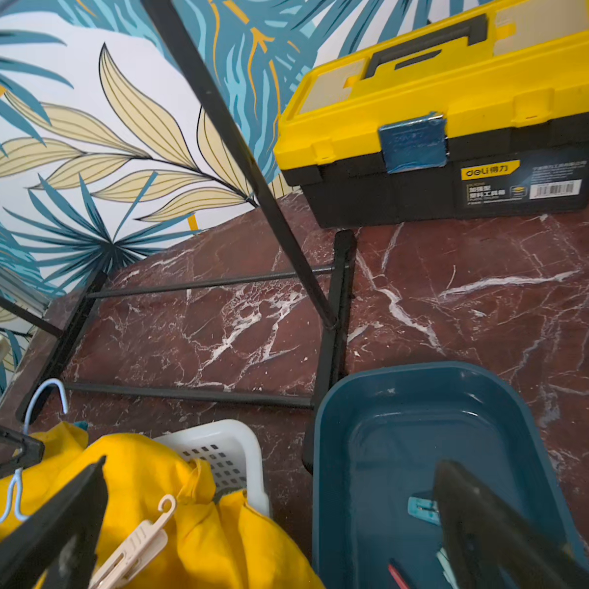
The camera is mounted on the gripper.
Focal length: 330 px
Q1. How much space is there between your fingertips and the yellow toolbox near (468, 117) (centimetres)?
A1. The fingertips are 36.8 cm from the yellow toolbox.

Q2. Give the lateral move that would center the gripper on the tan clothespin. Give it in centimetres.
A2. Should be 8.4 cm left.

Q3. Give the vertical distance between the gripper's pointing direction and the tan clothespin in the hand-mounted camera view. Give it in centimetres.
A3. Move 15.3 cm down.

Q4. How much more forward travel do the fingers need to be level with the tan clothespin (centimetres)?
A4. Around 6.5 cm to go.

